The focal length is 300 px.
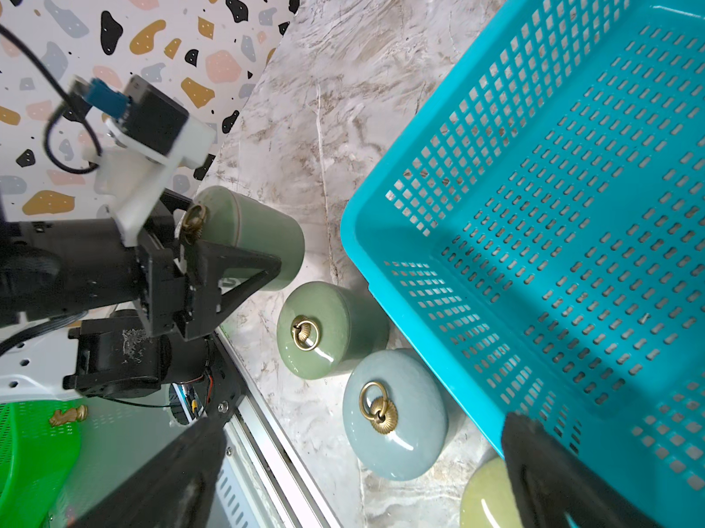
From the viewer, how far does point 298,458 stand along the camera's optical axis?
342 millimetres

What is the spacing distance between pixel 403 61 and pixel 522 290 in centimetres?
30.6

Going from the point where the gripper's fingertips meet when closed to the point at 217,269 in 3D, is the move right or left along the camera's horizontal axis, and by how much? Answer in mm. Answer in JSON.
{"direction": "left", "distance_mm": 98}

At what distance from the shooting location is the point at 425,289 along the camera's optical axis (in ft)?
0.746

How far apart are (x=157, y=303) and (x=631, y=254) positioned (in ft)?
1.130

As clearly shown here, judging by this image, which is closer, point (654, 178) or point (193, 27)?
point (654, 178)

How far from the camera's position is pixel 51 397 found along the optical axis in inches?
11.89

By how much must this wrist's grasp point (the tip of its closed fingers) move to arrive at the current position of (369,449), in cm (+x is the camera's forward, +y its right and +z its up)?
(11.4, 0.8, -7.1)

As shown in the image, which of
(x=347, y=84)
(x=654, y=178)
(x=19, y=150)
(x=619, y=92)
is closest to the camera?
(x=654, y=178)

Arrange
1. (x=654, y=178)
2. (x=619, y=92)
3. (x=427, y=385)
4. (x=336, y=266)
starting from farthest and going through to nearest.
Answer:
(x=336, y=266) > (x=619, y=92) > (x=654, y=178) > (x=427, y=385)

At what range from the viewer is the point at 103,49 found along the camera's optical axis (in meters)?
0.457

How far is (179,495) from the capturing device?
80 millimetres

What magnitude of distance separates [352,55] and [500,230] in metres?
0.329

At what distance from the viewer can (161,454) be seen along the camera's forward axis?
0.079m

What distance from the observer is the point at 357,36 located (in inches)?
17.01

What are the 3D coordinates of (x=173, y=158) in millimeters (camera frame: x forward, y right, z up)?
(191, -112, 62)

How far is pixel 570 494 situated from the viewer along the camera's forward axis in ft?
0.215

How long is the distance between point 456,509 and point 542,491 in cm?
22.6

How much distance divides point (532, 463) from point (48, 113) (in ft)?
2.237

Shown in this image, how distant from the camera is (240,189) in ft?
1.645

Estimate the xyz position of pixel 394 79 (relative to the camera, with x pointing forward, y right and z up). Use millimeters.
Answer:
(380, 55, 222)

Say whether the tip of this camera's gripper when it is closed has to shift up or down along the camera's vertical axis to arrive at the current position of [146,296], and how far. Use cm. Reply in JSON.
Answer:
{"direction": "up", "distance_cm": 3.0}

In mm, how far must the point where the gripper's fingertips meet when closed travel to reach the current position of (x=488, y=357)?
130

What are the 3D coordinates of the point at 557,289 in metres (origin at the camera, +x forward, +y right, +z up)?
(0.238, 0.170, -0.019)

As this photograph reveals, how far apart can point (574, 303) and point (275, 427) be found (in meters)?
0.342

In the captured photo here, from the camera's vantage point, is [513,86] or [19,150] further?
[19,150]

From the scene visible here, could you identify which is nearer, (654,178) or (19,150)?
(654,178)
